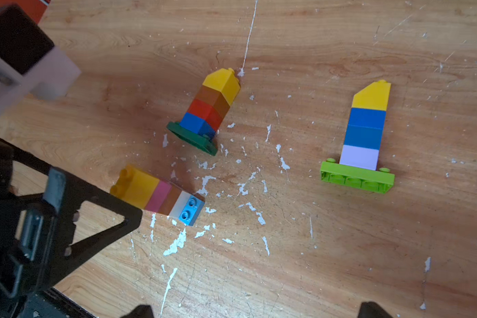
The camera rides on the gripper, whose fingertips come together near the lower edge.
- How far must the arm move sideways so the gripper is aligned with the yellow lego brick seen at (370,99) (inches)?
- 4.4in right
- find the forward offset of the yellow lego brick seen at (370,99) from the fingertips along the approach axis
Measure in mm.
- 179mm
